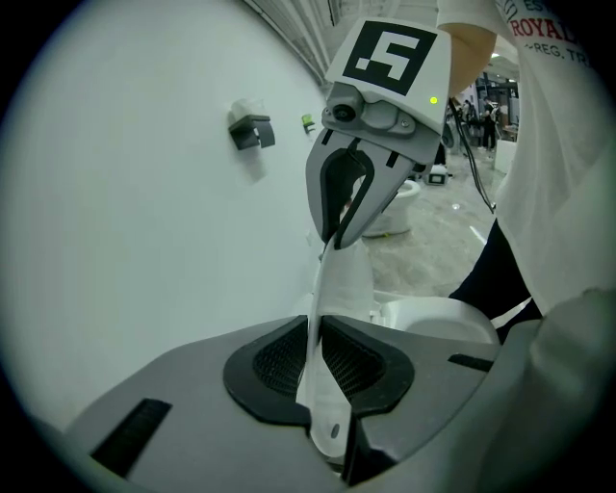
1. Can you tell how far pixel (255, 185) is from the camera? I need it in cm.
Maybe 57.1 centimetres.
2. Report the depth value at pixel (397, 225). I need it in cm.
Approximately 122.9 centimetres.
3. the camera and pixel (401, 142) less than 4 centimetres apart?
No.
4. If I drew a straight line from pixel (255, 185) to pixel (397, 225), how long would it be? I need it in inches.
I'd say 48.3 inches.
